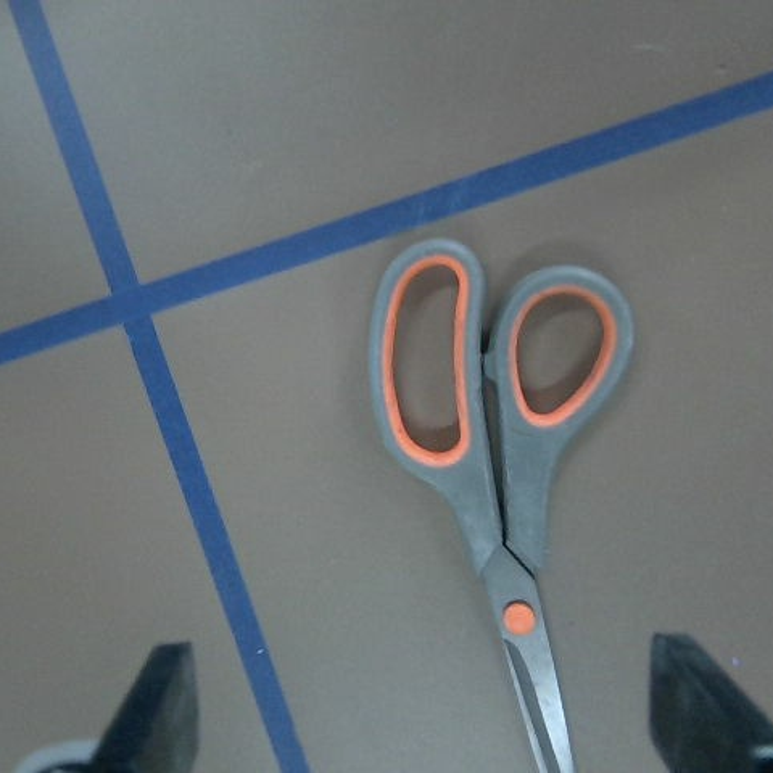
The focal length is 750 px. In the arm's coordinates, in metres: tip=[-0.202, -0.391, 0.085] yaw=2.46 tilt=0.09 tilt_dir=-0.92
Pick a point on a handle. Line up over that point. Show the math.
Handle: at (458, 471)
Where the gripper would land: (425, 544)
Offset right in the image ≈ 0.011 m
Offset up in the image ≈ 0.027 m
Image right, in the arm's axes = (cos(yaw), sin(yaw)) = (cos(2.46), sin(2.46)) = (-0.777, 0.630)
Image up, in the arm's axes = (-sin(yaw), cos(yaw)) = (-0.630, -0.777)
Move = offset right × image right + offset up × image up = 0.011 × (-0.777, 0.630) + 0.027 × (-0.630, -0.777) = (-0.026, -0.014) m
Goal = tip + move = (-0.202, -0.391) + (-0.026, -0.014) = (-0.228, -0.405) m
Distance to move = √((-0.026)² + (-0.014)²) = 0.030 m
Lined up to begin with (within 0.02 m)? 0.030 ≥ 0.02, so no
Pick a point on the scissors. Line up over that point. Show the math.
Scissors: at (504, 530)
Where the gripper would land: (425, 544)
Offset right in the image ≈ 0.026 m
Offset up in the image ≈ 0.007 m
Image right, in the arm's axes = (cos(yaw), sin(yaw)) = (cos(2.46), sin(2.46)) = (-0.777, 0.630)
Image up, in the arm's axes = (-sin(yaw), cos(yaw)) = (-0.630, -0.777)
Move = offset right × image right + offset up × image up = 0.026 × (-0.777, 0.630) + 0.007 × (-0.630, -0.777) = (-0.025, 0.011) m
Goal = tip + move = (-0.202, -0.391) + (-0.025, 0.011) = (-0.227, -0.380) m
Distance to move = √((-0.025)² + 0.011²) = 0.027 m
Lined up to begin with (within 0.02 m)? 0.027 ≥ 0.02, so no
